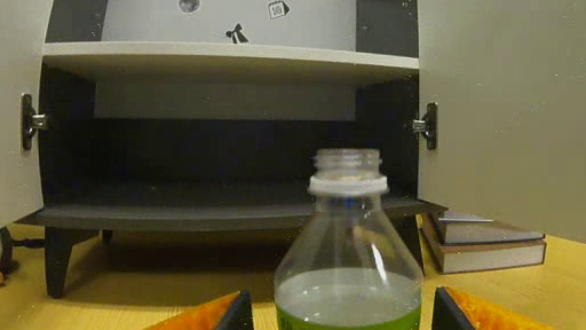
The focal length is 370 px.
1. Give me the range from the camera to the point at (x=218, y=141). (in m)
About 0.611 meters from the camera.
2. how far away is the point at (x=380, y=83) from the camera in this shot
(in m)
I'd estimate 0.526 meters.
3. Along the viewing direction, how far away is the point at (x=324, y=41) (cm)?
I'd estimate 65.1 centimeters.
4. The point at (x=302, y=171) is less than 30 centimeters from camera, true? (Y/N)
N
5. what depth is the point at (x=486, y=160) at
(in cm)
Depth: 31.3 centimeters.
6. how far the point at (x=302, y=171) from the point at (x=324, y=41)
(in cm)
That's roughly 27.8 centimeters.
